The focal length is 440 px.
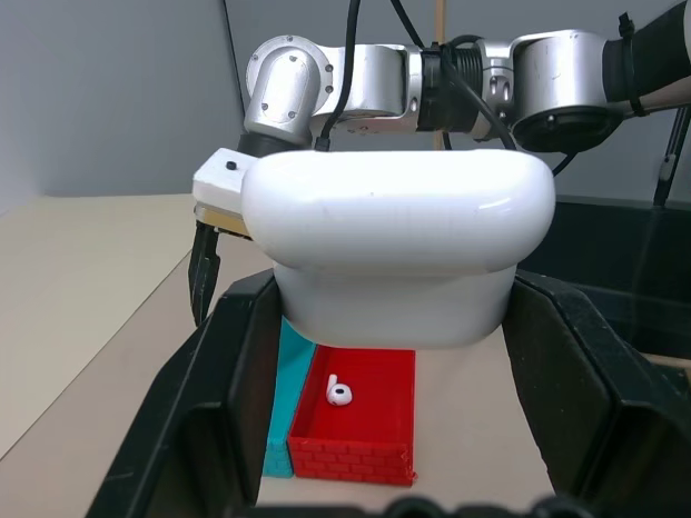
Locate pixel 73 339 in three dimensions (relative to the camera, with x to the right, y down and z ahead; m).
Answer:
(-0.258, 0.077, 0.415)

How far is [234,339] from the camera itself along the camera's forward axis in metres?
0.07

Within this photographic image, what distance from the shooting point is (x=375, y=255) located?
0.07 m

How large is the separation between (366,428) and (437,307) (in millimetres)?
219

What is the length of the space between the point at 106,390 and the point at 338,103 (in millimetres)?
287

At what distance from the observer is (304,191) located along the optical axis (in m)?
0.07

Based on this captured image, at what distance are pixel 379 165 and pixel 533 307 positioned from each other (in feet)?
0.13

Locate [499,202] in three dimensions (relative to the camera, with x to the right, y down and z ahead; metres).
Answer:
(0.024, -0.009, 0.070)

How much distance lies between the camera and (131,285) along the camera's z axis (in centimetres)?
49.6

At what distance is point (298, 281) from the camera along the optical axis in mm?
88

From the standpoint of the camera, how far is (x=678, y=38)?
10.20 inches

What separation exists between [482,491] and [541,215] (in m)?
0.23

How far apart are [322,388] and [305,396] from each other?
30 millimetres

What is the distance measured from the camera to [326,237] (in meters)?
0.07

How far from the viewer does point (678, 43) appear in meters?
0.26

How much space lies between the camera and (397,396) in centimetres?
30.3

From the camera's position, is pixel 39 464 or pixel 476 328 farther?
pixel 39 464

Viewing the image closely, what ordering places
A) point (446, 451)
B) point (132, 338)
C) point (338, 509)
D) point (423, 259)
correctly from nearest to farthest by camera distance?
point (338, 509), point (423, 259), point (446, 451), point (132, 338)

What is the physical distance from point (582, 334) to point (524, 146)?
0.29m

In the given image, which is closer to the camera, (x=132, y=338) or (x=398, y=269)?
(x=398, y=269)

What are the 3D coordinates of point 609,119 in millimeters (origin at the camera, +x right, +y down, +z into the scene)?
(179, -95, 294)

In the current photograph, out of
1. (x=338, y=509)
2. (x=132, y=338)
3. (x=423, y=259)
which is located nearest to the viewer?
(x=338, y=509)

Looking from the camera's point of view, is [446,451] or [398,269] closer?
[398,269]
